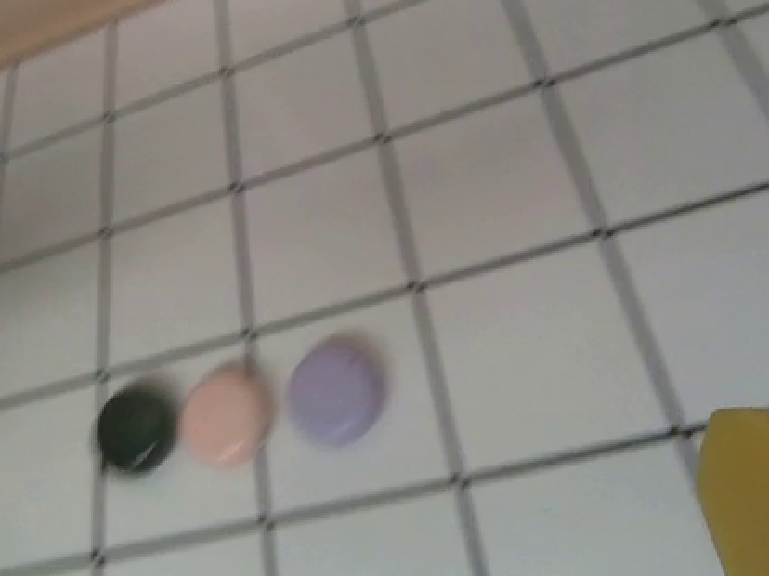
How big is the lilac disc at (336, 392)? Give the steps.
Physical size ≈ 5.0 cm
Opposite edges: (302, 427), (373, 356)
Apparent size = √((373 - 302)² + (427 - 356)²) = 100 px
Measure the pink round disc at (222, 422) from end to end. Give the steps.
Physical size ≈ 4.9 cm
Opposite edges: (192, 452), (261, 384)
Apparent size = √((261 - 192)² + (452 - 384)²) = 97 px
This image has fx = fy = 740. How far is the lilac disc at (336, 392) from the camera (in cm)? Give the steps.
Distance = focal length · physical size / apparent size = 740 · 5.0 / 100 = 37.0 cm
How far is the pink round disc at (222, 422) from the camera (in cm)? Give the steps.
Distance = focal length · physical size / apparent size = 740 · 4.9 / 97 = 37.4 cm
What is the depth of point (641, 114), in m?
0.394
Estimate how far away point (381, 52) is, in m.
0.483
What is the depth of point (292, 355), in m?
0.404
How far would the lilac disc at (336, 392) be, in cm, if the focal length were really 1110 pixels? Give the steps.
Distance = focal length · physical size / apparent size = 1110 · 5.0 / 100 = 55.5 cm
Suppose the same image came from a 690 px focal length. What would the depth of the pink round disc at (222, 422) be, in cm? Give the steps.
Distance = focal length · physical size / apparent size = 690 · 4.9 / 97 = 34.9 cm
